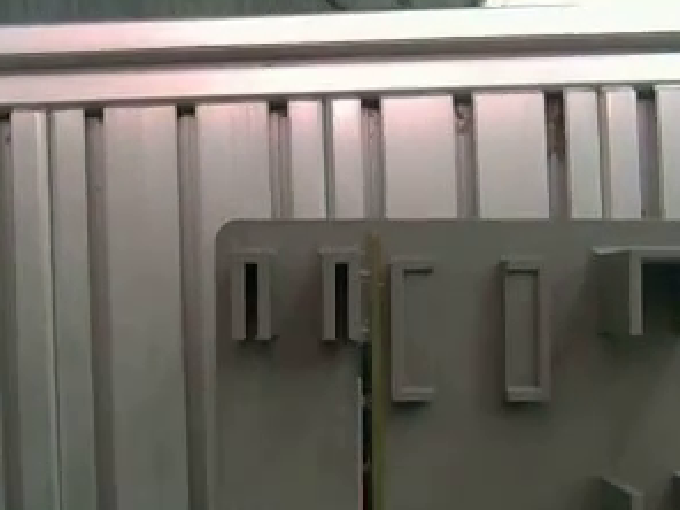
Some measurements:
What's the z-distance of the slotted grey holder tray @ x=467, y=497 from the camera? Roughly is fine.

Roughly 38 cm.

What's the z-distance of pixel x=322, y=214 from the camera? Roughly is fine.

Roughly 39 cm.

What's the z-distance of pixel x=543, y=134 from the camera? Roughly is fine.

Roughly 40 cm.

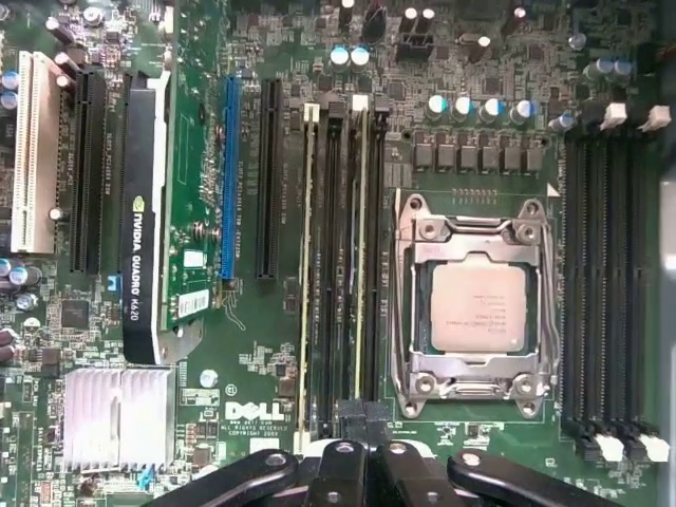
What's the z-distance of the CPU socket @ x=477, y=306 from the camera? Roughly is fine.

Roughly 19 cm.

What's the z-distance of pixel x=406, y=278 from the camera? Roughly is fine.

Roughly 19 cm.

What's the z-distance of pixel x=646, y=237 from the camera? Roughly is fine.

Roughly 20 cm.

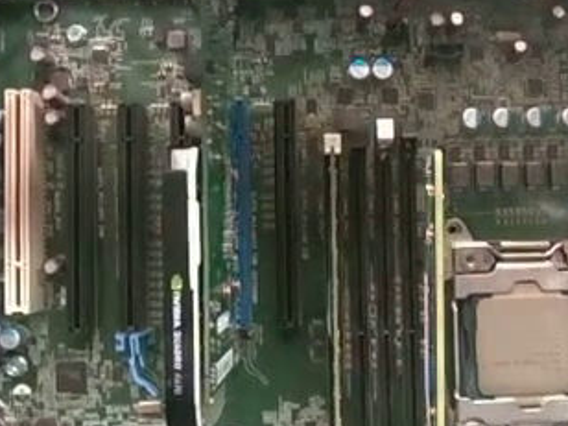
What's the z-distance of pixel x=273, y=367 from the camera? Roughly is fine.

Roughly 30 cm.

What's the z-distance of the socket @ x=532, y=345 from the camera? Roughly is fine.

Roughly 28 cm.

What's the z-distance of pixel x=172, y=355 from the camera? Roughly is fine.

Roughly 23 cm.

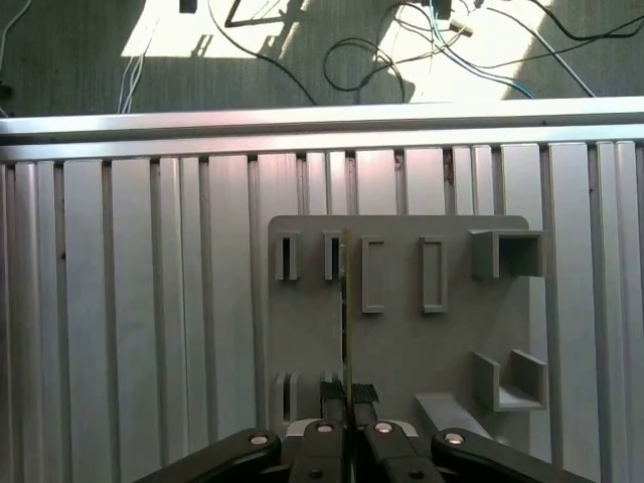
What's the z-distance of pixel x=630, y=188 from the camera? Roughly is fine.

Roughly 32 cm.

What's the z-distance of pixel x=35, y=96 from the camera? Roughly is fine.

Roughly 117 cm.

What's the z-distance of the tray @ x=453, y=333 from the camera? Roughly is fine.

Roughly 31 cm.

